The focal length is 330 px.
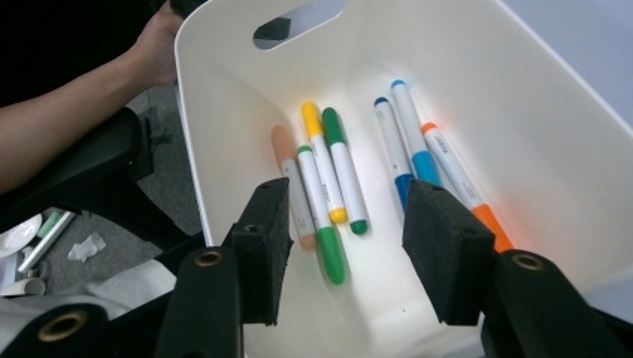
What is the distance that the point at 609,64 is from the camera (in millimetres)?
277

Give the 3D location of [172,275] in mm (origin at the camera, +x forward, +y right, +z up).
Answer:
(403, -179, -118)

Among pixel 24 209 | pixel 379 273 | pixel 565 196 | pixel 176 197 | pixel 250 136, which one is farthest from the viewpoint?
pixel 176 197

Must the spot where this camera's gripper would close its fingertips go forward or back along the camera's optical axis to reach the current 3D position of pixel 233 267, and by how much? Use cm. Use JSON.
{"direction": "back", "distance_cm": 4.8}

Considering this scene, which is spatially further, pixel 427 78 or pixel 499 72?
pixel 427 78

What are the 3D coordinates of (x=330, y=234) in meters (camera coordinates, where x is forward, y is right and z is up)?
(0.271, 0.013, -0.046)

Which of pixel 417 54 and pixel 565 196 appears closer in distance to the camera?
pixel 565 196

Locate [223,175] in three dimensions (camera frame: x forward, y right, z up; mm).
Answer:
(199, -57, 3)

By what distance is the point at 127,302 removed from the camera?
392mm

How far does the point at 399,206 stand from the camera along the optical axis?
277 mm

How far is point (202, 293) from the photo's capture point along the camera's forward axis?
0.191ft

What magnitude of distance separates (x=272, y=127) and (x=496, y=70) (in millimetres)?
202

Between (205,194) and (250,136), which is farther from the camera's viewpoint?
(250,136)

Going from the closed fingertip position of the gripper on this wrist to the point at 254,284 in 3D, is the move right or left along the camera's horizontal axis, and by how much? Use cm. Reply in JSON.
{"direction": "left", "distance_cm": 2.3}

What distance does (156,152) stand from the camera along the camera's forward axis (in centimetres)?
134.6

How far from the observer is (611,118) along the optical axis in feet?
0.429

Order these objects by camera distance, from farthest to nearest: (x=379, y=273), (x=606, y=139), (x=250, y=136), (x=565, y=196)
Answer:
(x=250, y=136) → (x=379, y=273) → (x=565, y=196) → (x=606, y=139)

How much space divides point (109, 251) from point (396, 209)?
4.167 feet

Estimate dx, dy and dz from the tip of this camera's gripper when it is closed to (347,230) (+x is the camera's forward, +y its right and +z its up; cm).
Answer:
(16.9, 1.8, -3.5)

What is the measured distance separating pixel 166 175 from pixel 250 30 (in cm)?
115.9

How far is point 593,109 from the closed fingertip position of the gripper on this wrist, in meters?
0.120

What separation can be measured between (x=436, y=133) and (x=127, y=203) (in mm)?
436

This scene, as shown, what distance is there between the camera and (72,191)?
0.377m

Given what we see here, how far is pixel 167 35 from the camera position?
0.347m

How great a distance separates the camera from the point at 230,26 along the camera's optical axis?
25.2 cm

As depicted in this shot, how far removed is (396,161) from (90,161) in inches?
13.31

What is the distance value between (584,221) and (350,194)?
16.3 centimetres
